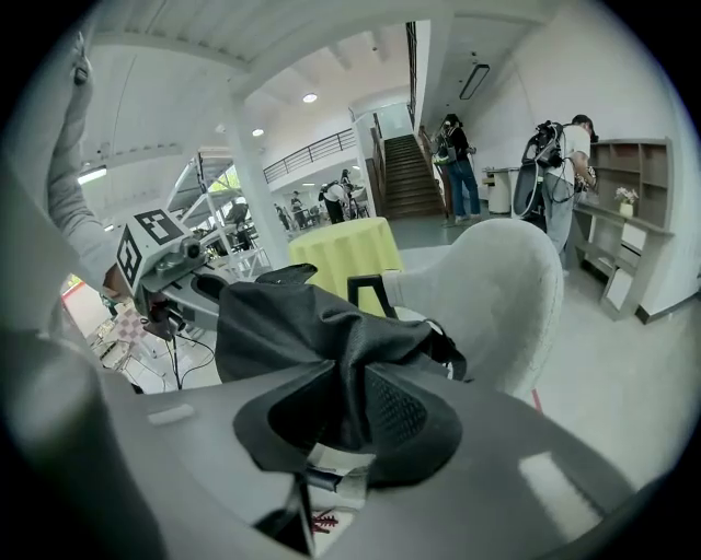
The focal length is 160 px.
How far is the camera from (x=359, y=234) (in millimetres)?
718

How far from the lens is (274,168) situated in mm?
6546

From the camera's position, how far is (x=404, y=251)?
1622 mm

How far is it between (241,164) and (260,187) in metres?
0.35

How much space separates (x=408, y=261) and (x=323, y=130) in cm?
712.1

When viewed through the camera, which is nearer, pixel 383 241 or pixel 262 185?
pixel 383 241

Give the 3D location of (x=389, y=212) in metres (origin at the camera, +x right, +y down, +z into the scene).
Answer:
(0.807, -1.446, 3.314)

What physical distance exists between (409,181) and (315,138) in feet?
15.98

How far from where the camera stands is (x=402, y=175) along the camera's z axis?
3.71 m

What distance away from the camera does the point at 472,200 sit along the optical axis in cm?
199.6

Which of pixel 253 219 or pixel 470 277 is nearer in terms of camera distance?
pixel 470 277

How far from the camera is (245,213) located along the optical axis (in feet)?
5.56

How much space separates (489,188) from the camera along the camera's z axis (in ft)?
6.94

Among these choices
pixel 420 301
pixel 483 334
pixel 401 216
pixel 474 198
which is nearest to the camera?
pixel 483 334

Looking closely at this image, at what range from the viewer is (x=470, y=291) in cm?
25.7

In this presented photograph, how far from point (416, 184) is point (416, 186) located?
0.09 metres

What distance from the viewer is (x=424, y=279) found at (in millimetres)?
397

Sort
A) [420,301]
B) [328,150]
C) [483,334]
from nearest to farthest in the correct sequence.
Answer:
1. [483,334]
2. [420,301]
3. [328,150]

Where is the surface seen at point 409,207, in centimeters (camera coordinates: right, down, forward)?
(121.1, -154.5, 319.7)

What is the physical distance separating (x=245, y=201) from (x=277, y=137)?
692.7 centimetres

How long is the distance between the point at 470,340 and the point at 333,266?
593 mm

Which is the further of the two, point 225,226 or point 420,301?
point 225,226

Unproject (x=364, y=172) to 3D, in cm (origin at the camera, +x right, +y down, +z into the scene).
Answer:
(24.2, -204.7, 278.2)
